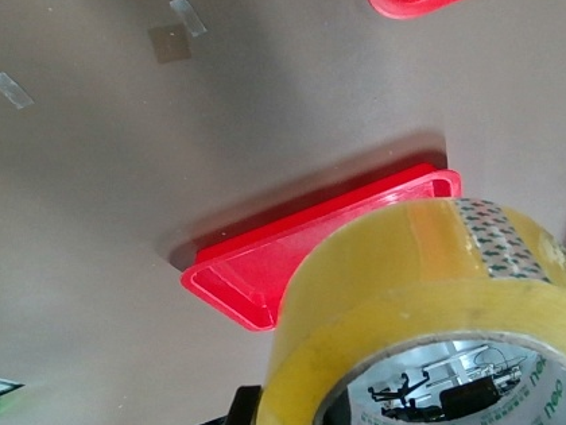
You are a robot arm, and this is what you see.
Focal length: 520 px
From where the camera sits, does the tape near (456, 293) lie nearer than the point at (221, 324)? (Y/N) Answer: Y.
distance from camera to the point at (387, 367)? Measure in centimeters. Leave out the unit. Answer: 20.1
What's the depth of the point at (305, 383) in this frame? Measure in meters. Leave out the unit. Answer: 0.131
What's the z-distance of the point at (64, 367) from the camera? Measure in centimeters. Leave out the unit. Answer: 76.7
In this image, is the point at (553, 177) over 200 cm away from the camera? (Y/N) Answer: N.
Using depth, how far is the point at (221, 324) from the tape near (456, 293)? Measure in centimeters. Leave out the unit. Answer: 68.8
